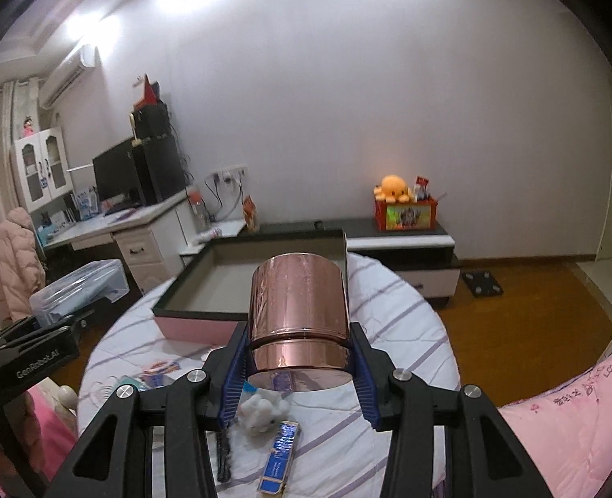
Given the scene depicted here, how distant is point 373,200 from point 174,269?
120.5 centimetres

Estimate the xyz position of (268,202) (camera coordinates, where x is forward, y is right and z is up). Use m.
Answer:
(1.501, -0.228, 0.285)

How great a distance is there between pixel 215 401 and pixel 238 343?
0.030 m

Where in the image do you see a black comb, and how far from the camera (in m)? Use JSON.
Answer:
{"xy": [223, 455], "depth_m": 0.165}

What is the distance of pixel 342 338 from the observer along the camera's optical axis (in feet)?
0.296

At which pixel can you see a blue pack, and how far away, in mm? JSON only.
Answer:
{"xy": [280, 463], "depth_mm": 157}

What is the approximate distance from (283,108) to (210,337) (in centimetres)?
129.7

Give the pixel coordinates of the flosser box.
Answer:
[79,289]

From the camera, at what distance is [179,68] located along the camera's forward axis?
111.4 cm

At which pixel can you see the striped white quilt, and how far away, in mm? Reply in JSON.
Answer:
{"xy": [403, 313], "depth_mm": 325}

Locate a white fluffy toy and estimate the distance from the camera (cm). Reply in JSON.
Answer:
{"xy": [259, 410], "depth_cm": 18.7}

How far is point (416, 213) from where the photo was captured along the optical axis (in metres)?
1.223

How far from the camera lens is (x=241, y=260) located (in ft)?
1.677

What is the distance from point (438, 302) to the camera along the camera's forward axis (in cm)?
126.8

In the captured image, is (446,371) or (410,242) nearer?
(446,371)

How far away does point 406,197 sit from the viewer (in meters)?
1.190

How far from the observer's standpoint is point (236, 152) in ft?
4.495

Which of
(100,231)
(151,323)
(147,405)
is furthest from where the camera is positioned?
(100,231)

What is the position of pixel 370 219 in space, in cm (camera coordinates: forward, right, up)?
(144.8, 38.5, 17.9)

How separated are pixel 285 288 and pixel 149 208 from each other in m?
1.356

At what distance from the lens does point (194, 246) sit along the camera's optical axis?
131.6 centimetres

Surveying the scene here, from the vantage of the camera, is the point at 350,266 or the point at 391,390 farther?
the point at 350,266

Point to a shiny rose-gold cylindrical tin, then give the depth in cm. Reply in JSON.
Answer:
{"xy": [300, 313], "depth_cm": 9.1}
